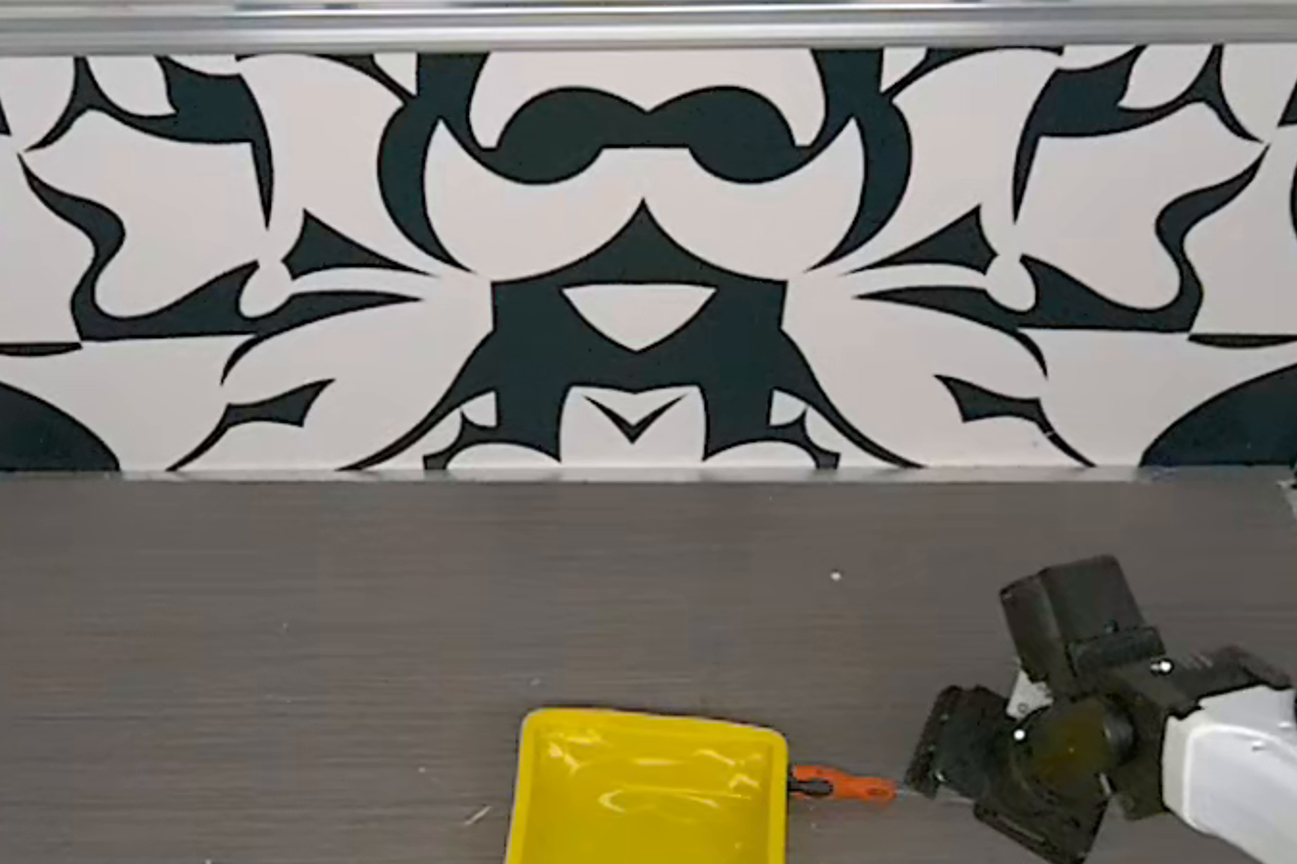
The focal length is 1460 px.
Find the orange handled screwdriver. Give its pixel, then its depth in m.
(811, 782), 1.015 m
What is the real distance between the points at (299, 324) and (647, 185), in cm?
30.2
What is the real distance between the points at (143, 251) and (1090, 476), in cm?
81.3
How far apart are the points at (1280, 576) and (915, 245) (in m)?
0.418
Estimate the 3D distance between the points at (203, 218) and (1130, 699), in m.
0.759
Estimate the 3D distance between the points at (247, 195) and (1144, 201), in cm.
66.5
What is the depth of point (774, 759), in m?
0.973
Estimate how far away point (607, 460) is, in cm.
126.6
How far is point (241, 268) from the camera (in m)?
1.129
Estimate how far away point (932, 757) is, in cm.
86.3
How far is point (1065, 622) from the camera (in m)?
0.751
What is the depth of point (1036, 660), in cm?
76.9
